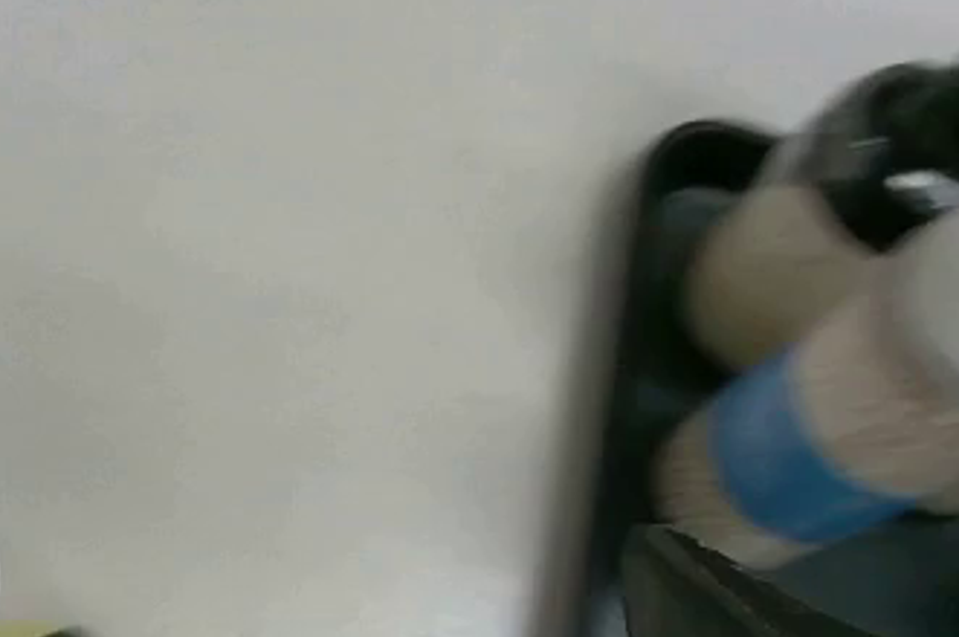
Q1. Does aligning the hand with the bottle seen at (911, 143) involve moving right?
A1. yes

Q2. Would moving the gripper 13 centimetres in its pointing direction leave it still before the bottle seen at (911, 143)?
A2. yes

